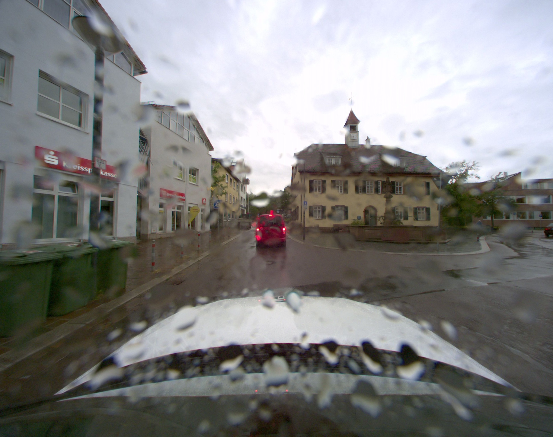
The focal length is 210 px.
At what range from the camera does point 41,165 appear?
7.36 meters

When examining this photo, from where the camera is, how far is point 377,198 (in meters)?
24.8

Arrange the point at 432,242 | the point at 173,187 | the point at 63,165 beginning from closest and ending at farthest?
the point at 63,165 → the point at 432,242 → the point at 173,187

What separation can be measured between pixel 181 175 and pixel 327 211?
15.9 m

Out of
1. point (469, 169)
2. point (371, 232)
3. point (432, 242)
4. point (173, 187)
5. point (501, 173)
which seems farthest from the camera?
point (501, 173)

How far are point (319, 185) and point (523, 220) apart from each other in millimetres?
47678

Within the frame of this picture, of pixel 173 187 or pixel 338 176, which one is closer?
pixel 173 187

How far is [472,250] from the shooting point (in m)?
9.88

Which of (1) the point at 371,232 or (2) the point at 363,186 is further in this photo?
(2) the point at 363,186

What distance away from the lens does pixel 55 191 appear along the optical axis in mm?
7989

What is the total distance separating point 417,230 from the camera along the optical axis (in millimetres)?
13261

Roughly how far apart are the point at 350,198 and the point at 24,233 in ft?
81.0

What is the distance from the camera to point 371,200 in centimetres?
2471

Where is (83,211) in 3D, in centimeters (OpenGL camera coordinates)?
(-827, 25, -869)

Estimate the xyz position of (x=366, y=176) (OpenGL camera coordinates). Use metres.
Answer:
(10.29, 4.87, -24.81)

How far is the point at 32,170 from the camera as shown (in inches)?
283

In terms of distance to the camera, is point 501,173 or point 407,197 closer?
point 407,197

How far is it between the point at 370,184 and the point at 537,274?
66.6ft

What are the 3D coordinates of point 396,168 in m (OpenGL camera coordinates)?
(14.30, 5.98, -25.51)

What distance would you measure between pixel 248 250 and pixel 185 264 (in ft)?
11.8

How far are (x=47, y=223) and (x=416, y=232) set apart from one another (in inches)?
726

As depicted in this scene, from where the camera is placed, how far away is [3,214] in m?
6.65

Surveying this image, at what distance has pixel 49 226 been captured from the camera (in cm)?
794
